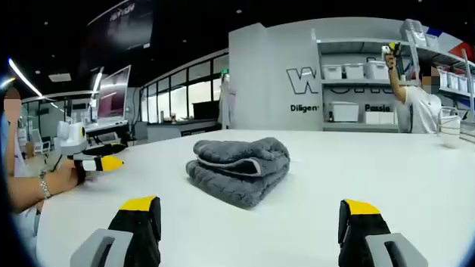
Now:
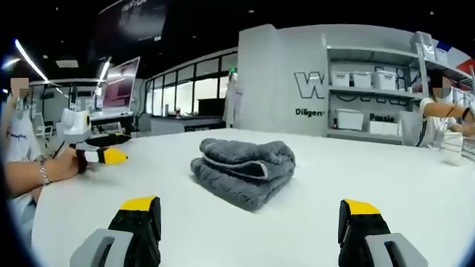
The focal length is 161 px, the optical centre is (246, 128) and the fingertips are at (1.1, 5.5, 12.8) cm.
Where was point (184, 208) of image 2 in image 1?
[182, 208]
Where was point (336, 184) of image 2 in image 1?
[333, 177]
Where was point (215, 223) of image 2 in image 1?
[214, 221]
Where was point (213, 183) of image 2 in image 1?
[208, 184]
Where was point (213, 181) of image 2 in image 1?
[208, 181]
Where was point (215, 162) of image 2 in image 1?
[209, 163]
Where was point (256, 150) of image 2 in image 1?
[247, 147]
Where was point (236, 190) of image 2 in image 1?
[230, 189]
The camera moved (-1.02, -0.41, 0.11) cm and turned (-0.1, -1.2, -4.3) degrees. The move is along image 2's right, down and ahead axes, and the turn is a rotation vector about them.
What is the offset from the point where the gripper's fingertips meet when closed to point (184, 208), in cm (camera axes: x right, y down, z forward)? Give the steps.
In image 1: (182, 208)
Lens distortion: too large to triangulate
Estimated depth: about 20.1 cm
Right of the camera: about -9.2 cm
Down from the camera: about 11.7 cm
Offset = (right, down, depth) - fingertips = (-9.2, 11.7, 20.1) - (1.1, 5.5, 12.8) = (-10.3, 6.2, 7.3) cm
Between the fingers? no
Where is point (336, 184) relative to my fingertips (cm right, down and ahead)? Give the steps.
In image 1: (333, 177)
Lens distortion: too large to triangulate
Estimated depth: about 28.5 cm
Right of the camera: about 18.7 cm
Down from the camera: about 11.9 cm
Offset = (right, down, depth) - fingertips = (18.7, 11.9, 28.5) - (1.1, 5.5, 12.8) = (17.6, 6.4, 15.7) cm
Between the fingers? no
